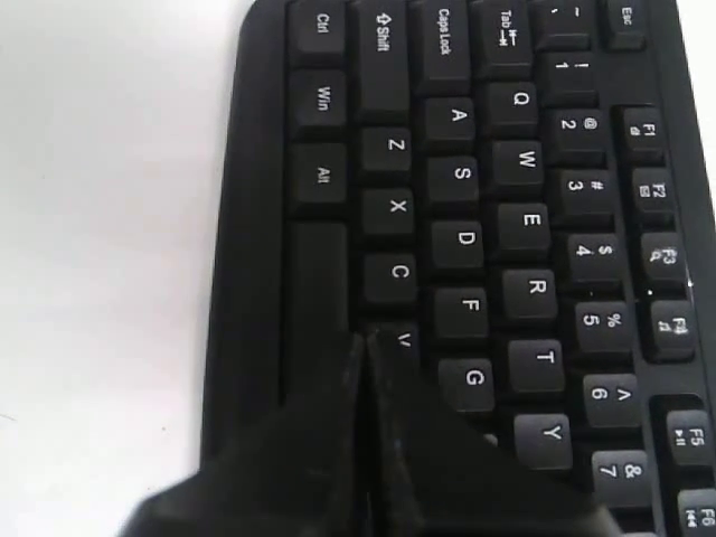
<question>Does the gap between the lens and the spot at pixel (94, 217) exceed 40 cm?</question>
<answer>No.</answer>
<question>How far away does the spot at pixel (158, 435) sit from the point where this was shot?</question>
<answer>15.6 cm.</answer>
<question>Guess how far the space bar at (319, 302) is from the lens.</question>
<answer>14.9 cm.</answer>
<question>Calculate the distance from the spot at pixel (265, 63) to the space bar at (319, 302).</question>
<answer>7.7 cm.</answer>
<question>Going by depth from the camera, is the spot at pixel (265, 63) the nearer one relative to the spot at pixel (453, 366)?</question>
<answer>No.</answer>
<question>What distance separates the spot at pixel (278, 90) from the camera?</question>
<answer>16.7 cm.</answer>
